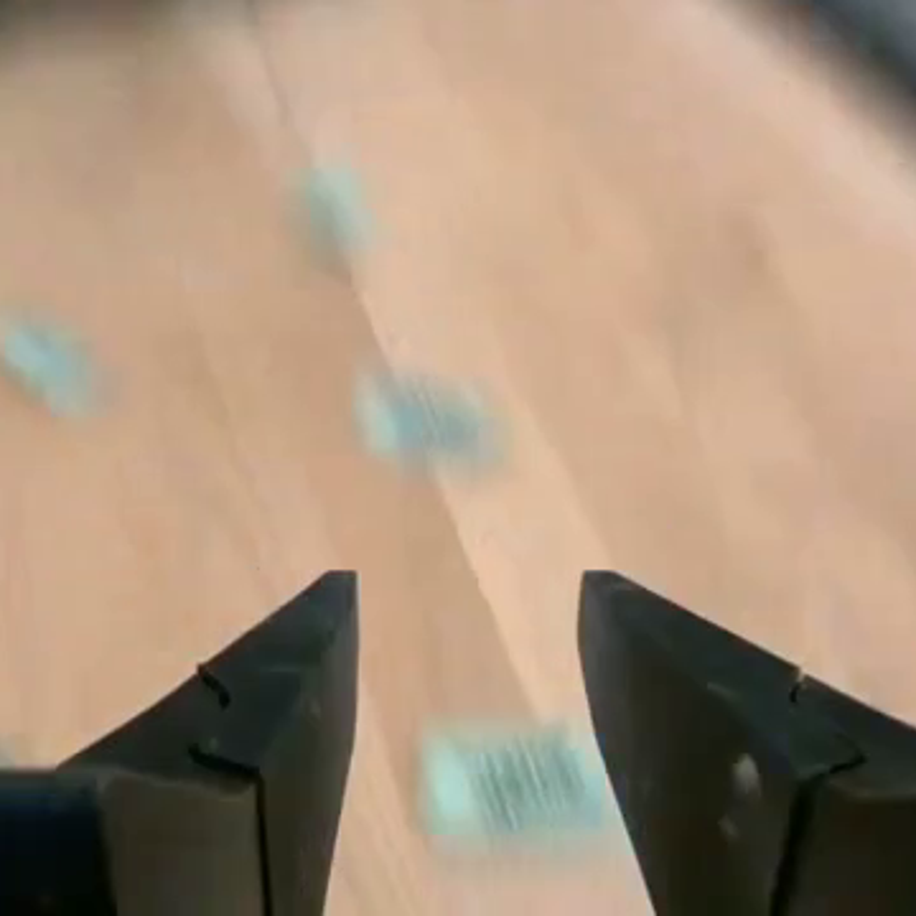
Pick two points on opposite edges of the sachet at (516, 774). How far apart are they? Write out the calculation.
Actual span ≈ 3.5 cm
Edges: (516, 723), (516, 848)
Span in pixels = 848 - 723 = 125 px
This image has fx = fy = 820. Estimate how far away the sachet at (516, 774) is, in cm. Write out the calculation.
Depth = focal length · actual span / span in pixels = 820 · 3.5 / 125 = 23.0 cm
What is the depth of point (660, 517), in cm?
28.4
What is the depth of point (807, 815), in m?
0.06
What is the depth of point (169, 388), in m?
0.33
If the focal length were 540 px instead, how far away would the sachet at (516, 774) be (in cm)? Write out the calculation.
Depth = focal length · actual span / span in pixels = 540 · 3.5 / 125 = 15.1 cm
